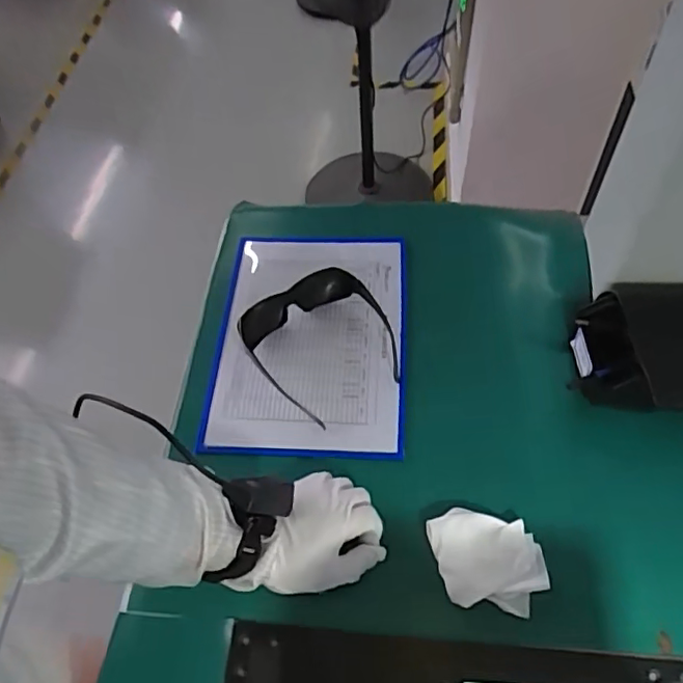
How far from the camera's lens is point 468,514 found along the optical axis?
56.2 cm

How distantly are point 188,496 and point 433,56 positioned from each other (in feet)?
6.68

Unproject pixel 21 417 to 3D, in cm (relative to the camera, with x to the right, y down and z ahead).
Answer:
(-17.4, 4.2, 32.4)

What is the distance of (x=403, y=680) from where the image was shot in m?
0.51

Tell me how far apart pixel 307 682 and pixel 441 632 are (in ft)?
0.41

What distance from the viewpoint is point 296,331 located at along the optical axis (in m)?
0.72

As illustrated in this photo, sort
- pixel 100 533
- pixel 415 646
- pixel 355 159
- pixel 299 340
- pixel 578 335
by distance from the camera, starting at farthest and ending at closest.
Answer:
pixel 355 159 → pixel 299 340 → pixel 578 335 → pixel 415 646 → pixel 100 533

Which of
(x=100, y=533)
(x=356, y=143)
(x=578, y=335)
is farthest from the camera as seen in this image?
(x=356, y=143)

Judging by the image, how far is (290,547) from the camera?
0.54 m

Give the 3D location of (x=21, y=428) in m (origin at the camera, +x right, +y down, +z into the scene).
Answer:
(-0.172, 0.047, 0.320)

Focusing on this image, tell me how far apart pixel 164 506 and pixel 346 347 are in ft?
1.10

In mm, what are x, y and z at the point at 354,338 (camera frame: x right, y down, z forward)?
(15, -3, 707)

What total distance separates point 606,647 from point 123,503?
1.375ft

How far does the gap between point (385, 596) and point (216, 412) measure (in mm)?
254

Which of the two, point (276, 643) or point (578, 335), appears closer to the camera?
point (276, 643)

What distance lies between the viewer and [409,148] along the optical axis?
210.6 cm

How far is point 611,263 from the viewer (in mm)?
632

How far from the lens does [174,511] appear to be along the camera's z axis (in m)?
0.42

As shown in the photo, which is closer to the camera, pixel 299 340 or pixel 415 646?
pixel 415 646

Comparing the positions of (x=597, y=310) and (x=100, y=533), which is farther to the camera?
(x=597, y=310)

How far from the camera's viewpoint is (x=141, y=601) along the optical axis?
0.56m

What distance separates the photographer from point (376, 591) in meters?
0.55

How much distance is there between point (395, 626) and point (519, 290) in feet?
1.35
